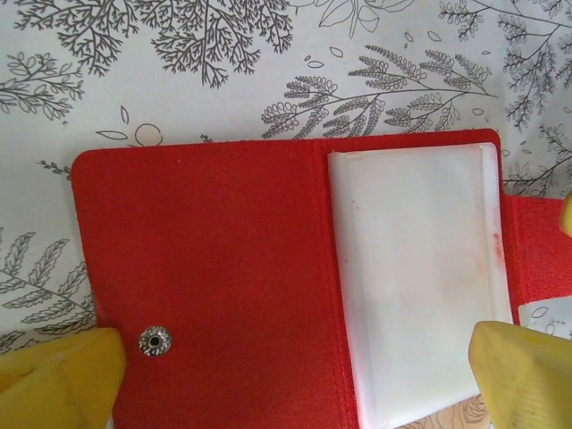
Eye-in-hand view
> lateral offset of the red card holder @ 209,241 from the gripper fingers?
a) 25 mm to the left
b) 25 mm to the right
a
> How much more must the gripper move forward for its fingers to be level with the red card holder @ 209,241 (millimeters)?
20 mm
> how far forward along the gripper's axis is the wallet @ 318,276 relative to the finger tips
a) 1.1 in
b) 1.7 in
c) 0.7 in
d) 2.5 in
a
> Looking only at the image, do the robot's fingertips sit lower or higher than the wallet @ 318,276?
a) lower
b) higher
a
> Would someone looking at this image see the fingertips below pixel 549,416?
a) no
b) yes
a
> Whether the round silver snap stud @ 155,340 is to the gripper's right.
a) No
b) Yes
a
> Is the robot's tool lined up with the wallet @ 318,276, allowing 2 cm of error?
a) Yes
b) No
a
